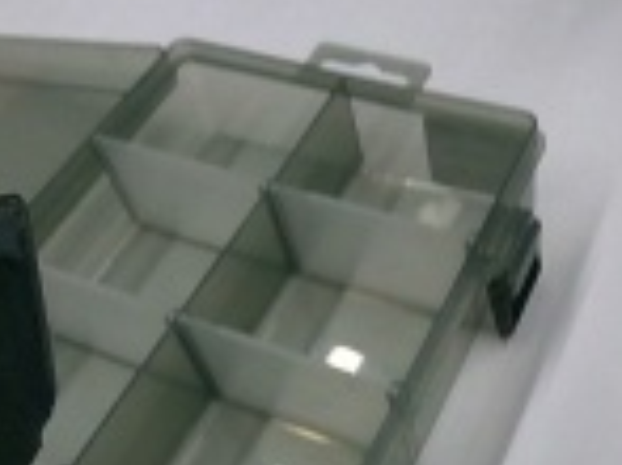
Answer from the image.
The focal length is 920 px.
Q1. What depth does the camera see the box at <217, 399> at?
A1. 27 cm

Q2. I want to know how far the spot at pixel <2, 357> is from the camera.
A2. 8 cm

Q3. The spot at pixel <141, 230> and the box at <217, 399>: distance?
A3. 8 cm

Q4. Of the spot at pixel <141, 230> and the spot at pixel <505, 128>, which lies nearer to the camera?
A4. The spot at pixel <505, 128>

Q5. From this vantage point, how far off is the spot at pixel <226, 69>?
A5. 31 cm

